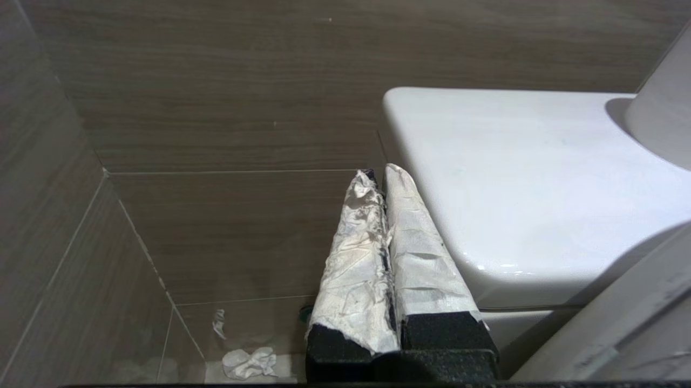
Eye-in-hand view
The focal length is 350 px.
Along the viewing direction, how far away is the cistern @ 518,178 in mm?
197 millimeters
For the spot at 204,221 and the spot at 657,127, whose distance to the camera is larger?
the spot at 204,221
The spot at 107,251 is how far from the camera in mm?
417 millimeters
